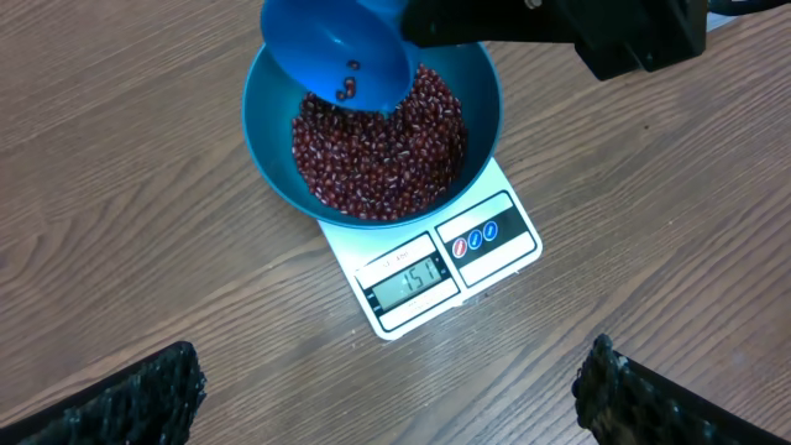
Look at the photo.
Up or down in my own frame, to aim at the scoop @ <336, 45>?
Up

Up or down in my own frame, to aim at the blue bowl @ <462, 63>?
Up

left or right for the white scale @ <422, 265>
Right

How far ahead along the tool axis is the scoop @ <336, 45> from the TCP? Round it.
7 in

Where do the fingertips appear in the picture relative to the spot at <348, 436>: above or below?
Above

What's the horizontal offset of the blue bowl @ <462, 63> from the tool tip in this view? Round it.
2 in to the right

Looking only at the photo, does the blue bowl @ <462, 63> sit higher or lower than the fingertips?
Higher

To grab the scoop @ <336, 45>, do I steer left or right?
Left

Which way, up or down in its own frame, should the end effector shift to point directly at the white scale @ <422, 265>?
Down

